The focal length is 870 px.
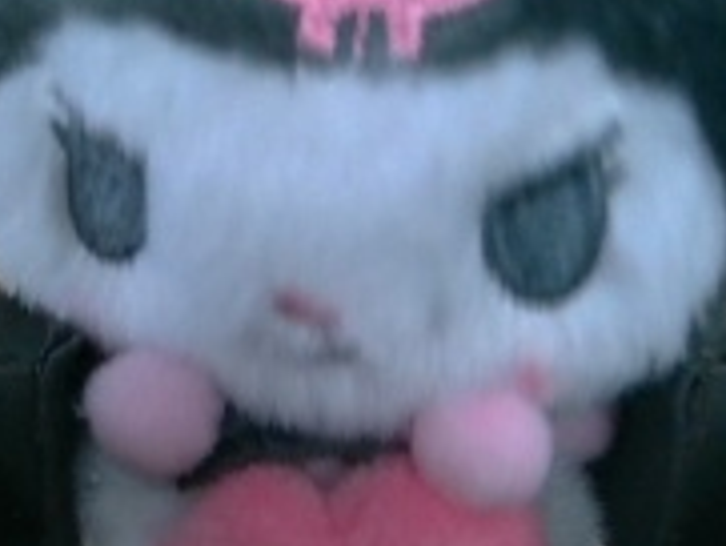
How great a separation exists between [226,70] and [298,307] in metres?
0.019

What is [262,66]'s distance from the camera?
62mm

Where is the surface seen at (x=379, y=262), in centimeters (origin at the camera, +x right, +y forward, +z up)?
(0.1, 6.6, 0.1)

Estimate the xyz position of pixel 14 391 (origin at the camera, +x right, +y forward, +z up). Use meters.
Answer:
(-0.029, 0.071, -0.010)

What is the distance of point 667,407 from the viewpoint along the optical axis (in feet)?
0.261

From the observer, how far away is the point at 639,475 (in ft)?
0.273

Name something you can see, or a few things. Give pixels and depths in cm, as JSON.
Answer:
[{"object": "plush", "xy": [383, 186], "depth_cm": 6.4}]

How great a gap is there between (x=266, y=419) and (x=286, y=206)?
0.020 m

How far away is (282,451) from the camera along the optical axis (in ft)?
0.245

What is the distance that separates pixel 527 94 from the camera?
63mm

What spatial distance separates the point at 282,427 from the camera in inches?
2.91

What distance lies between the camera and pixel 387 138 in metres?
0.063

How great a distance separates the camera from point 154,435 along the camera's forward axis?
71 millimetres

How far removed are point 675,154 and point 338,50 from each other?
0.026 m
